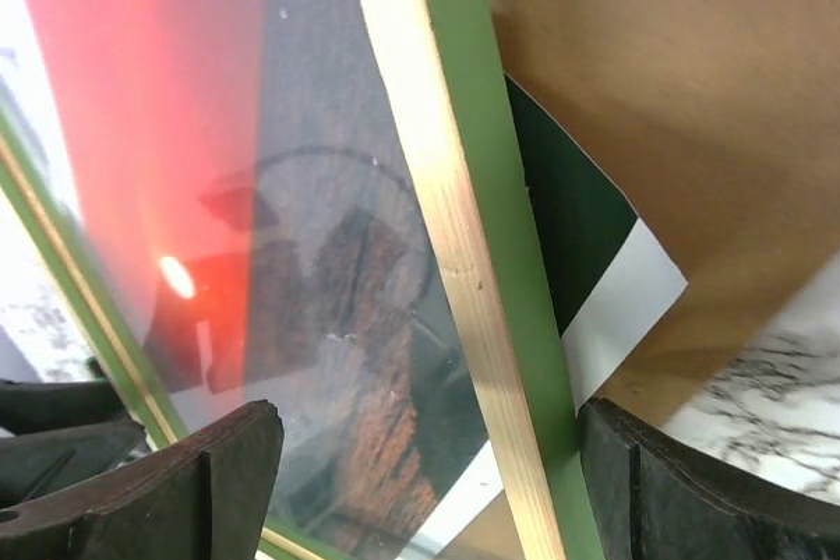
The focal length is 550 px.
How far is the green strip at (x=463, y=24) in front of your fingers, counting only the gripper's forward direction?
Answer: It's 3.7 centimetres.
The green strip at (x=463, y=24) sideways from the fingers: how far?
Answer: Close to 0.9 centimetres right.
